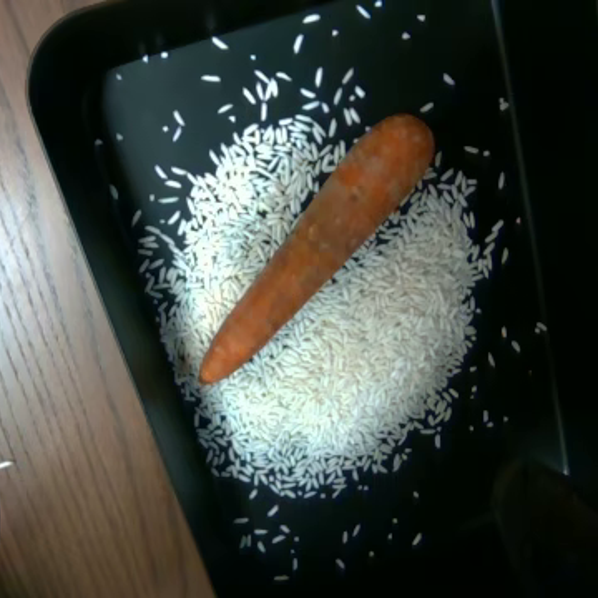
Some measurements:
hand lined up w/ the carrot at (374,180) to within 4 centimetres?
No

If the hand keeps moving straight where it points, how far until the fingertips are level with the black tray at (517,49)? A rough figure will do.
16 centimetres

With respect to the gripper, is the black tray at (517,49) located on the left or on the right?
Right

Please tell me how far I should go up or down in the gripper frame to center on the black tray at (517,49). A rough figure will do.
7 centimetres up

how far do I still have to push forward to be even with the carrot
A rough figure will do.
12 centimetres

